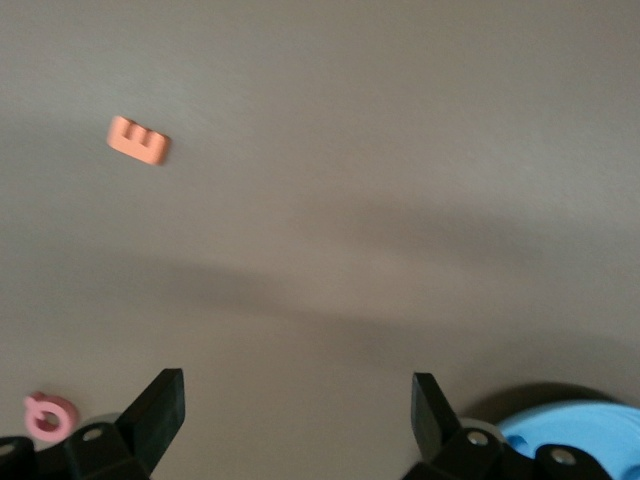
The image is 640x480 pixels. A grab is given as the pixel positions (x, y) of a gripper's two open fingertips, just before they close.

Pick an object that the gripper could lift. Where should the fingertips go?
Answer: [[130, 172], [151, 109]]

